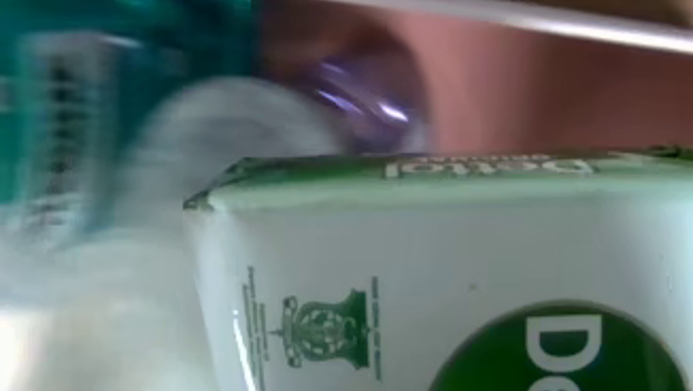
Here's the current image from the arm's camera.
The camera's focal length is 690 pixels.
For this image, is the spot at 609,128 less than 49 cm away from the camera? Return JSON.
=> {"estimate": true}
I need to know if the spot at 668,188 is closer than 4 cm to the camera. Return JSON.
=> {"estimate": false}
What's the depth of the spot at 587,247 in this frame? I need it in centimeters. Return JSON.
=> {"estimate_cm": 6.2}
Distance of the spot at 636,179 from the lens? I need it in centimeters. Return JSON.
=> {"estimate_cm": 6.1}
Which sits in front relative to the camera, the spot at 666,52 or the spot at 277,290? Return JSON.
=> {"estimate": "spot at 277,290"}
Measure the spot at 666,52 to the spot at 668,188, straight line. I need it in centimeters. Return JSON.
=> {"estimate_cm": 15.5}
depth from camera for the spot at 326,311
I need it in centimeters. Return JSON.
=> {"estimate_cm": 6.4}
